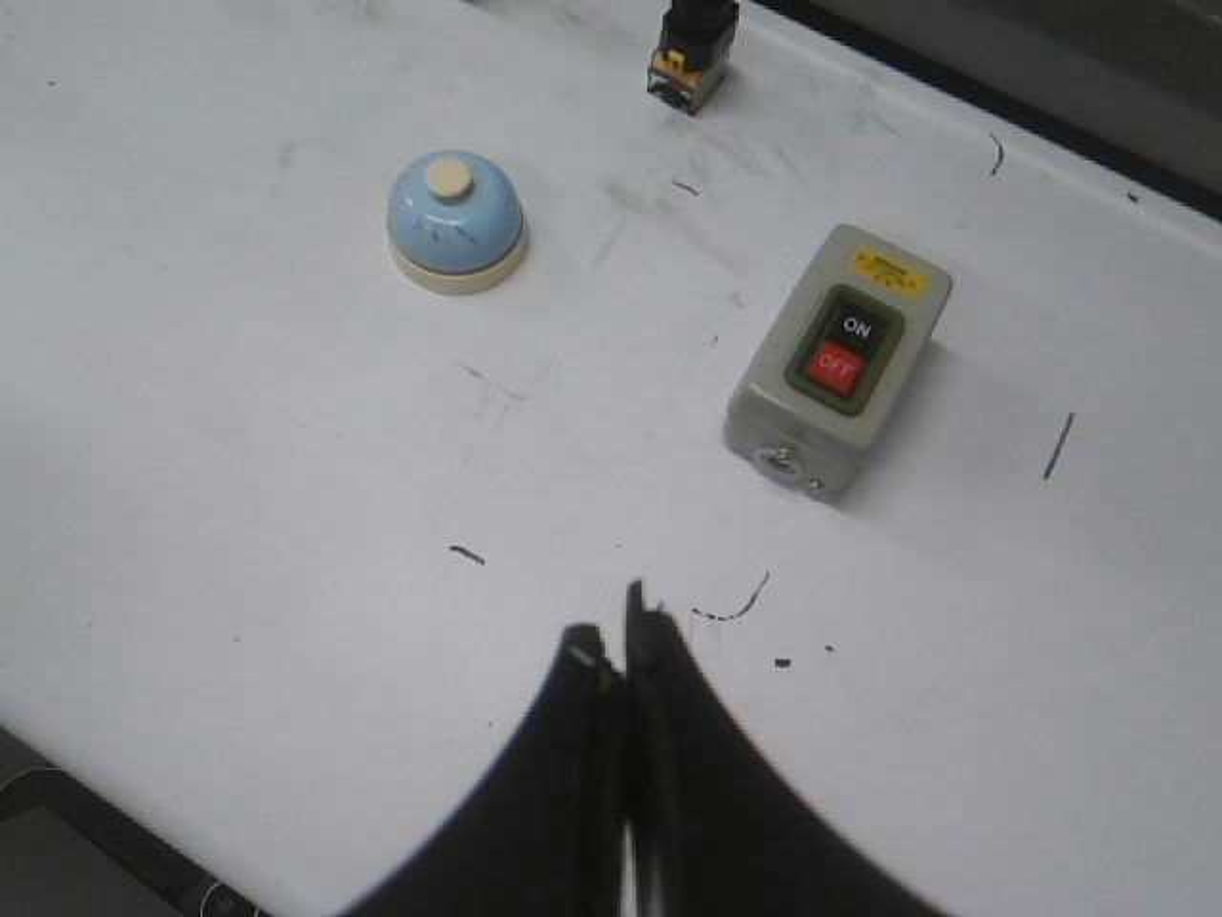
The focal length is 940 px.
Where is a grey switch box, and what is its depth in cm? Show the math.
Location: (829, 371)
Edges: (770, 476), (900, 249)
Size in the image = √((900 - 770)² + (476 - 249)²) = 262 px
Real size ≈ 10.7 cm
Distance from the camera = focal length × real size / size in the image = 940 × 10.7 / 262 = 38.4 cm
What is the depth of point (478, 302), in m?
0.423
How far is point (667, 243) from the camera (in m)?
0.445
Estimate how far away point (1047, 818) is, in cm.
34.9
